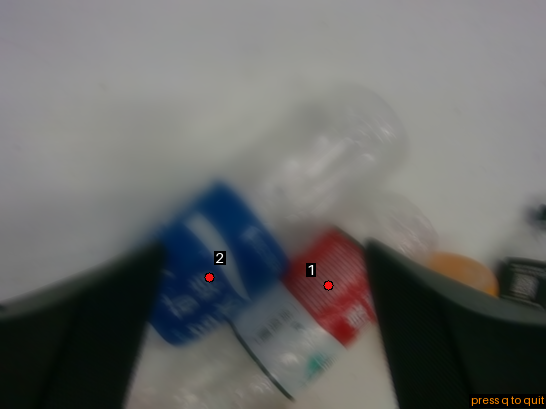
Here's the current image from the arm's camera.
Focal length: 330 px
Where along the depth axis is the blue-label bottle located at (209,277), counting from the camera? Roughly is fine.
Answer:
The blue-label bottle located at (209,277) lies at roughly 152 mm from the camera.
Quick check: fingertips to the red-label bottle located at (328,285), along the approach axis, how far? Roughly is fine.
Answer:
For the fingertips to be even with the red-label bottle located at (328,285), the arm must advance 7 mm.
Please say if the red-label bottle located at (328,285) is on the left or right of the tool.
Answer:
For alignment with the red-label bottle located at (328,285), the direction of travel is right.
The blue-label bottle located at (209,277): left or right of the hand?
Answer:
Relative to my fingers, the blue-label bottle located at (209,277) is on my left.
